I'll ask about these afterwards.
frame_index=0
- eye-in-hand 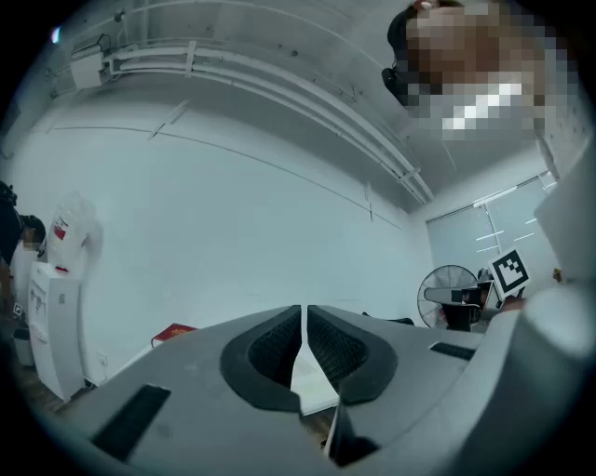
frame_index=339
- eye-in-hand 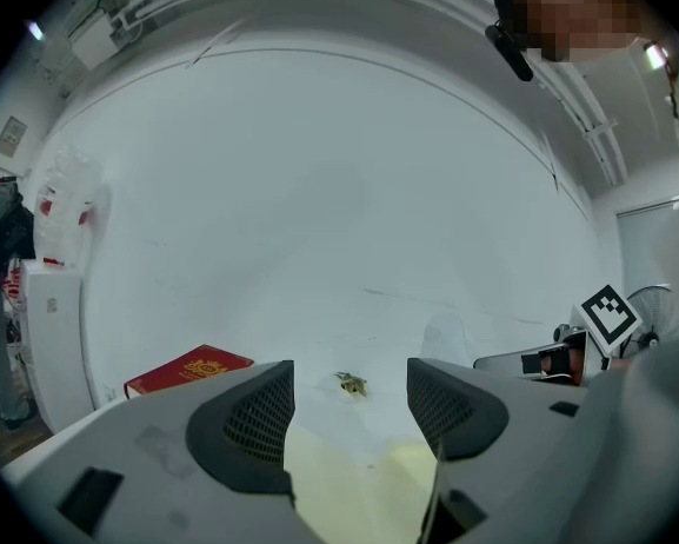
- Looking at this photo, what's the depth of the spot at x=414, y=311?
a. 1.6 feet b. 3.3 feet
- a.
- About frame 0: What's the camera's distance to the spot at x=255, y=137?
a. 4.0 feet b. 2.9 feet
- a.
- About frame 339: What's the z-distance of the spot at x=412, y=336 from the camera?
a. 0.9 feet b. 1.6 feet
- b.
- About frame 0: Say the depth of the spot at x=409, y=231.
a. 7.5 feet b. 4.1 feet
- a.
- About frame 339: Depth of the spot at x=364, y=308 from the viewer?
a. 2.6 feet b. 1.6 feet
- b.
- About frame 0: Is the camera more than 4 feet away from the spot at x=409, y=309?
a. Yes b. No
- a.
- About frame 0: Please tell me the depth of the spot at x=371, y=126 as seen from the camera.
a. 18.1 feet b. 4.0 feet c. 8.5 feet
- b.
